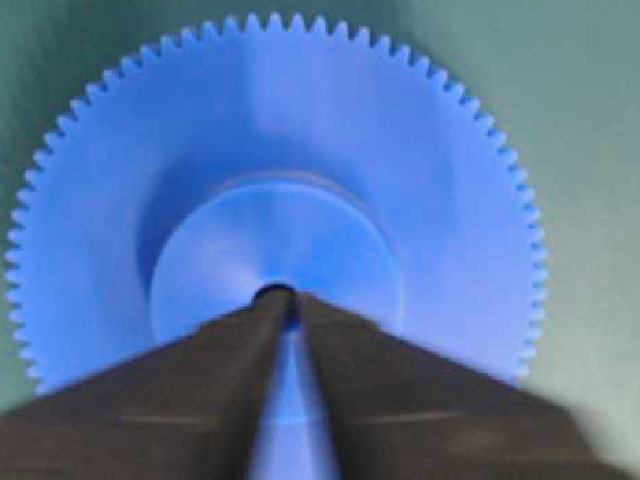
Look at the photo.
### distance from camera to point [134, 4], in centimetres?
20.2

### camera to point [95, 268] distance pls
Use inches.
7.8

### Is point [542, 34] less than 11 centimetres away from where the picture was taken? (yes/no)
No

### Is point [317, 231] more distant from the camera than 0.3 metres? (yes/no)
No

